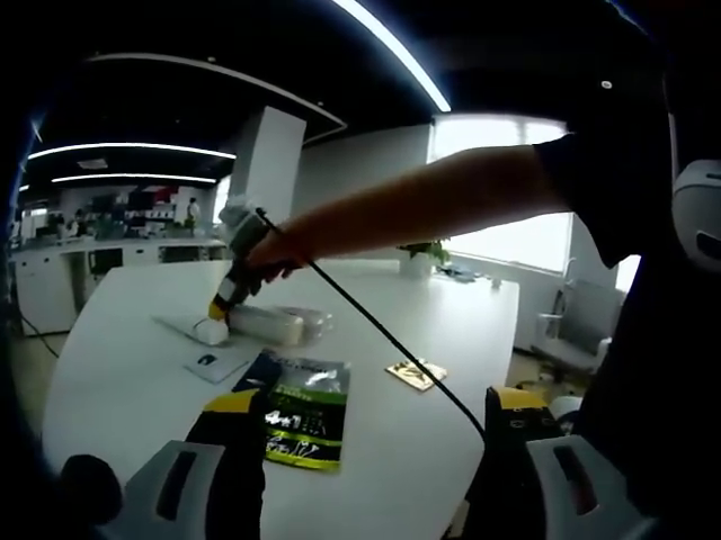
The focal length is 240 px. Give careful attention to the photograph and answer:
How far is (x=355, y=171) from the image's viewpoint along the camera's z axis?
10.090 feet

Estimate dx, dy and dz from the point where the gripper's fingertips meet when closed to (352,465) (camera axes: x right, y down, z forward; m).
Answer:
(-0.012, 0.085, 0.016)

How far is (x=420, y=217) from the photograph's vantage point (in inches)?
8.83

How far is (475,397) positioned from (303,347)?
0.240 metres

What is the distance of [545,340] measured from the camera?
139.1 centimetres

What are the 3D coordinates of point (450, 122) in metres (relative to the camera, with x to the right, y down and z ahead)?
(0.952, -1.962, 2.299)

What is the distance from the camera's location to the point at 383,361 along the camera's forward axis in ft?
1.035

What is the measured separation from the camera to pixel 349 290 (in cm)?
71.1

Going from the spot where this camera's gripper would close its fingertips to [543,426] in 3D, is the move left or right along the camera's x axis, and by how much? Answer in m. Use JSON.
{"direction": "right", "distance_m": 0.067}

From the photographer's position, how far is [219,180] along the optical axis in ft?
14.745

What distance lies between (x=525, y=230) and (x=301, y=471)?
8.474 feet

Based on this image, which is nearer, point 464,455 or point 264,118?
point 464,455

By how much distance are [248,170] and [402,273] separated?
242.1 cm

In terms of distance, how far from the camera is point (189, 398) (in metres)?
0.159

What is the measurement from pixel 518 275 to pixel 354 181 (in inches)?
94.26

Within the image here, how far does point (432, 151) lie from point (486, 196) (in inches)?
109.26

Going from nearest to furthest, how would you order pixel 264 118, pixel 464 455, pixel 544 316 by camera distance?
pixel 464 455 → pixel 544 316 → pixel 264 118

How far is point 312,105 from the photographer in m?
2.330

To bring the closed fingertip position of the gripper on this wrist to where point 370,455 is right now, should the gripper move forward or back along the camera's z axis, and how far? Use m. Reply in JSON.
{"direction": "forward", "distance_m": 0.028}

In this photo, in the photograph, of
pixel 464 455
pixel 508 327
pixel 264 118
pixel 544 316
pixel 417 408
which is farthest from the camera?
pixel 264 118

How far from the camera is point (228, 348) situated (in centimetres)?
27.0

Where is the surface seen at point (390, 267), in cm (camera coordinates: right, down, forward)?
(12.2, -10.6, 154.7)

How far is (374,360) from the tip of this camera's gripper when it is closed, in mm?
198

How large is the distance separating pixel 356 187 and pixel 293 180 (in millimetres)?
869

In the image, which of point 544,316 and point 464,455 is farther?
point 544,316

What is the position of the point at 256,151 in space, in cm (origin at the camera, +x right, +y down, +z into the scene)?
(-140.5, -161.4, 233.9)

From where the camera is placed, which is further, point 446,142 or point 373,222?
point 446,142
